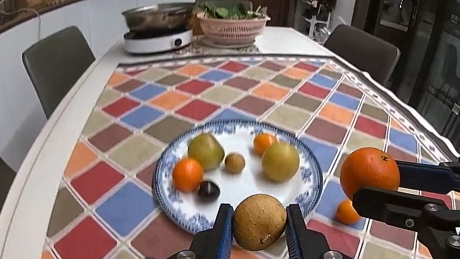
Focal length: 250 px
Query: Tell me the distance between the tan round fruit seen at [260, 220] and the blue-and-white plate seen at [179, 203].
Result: Approximately 191 millimetres
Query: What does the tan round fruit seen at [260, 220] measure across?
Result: Approximately 24 millimetres
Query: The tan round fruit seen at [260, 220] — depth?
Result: Approximately 104 millimetres
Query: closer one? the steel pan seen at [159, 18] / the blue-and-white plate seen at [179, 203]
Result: The blue-and-white plate
